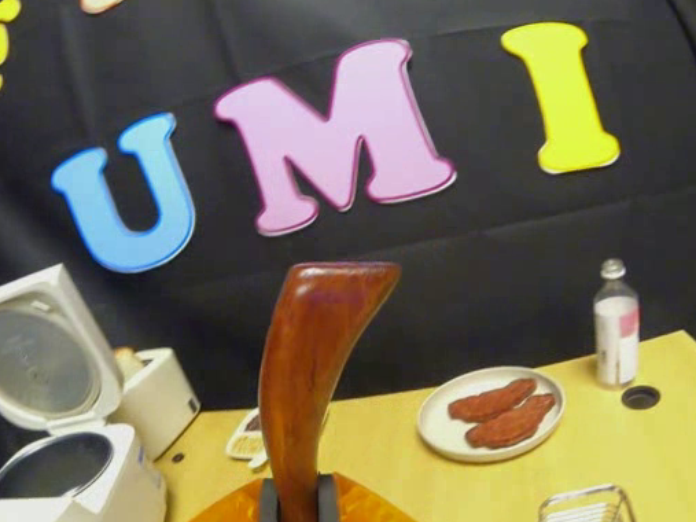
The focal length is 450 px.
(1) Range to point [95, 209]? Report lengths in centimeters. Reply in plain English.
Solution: I'd estimate 78.4 centimeters.
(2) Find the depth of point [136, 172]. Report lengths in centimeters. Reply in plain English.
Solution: About 76.3 centimeters from the camera.
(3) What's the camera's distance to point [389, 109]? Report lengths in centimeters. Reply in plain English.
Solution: 69.5 centimeters.
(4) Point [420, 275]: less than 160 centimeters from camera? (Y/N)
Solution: Y
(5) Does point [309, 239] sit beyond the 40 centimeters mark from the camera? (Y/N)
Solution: Y
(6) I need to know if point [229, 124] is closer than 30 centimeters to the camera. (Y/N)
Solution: N
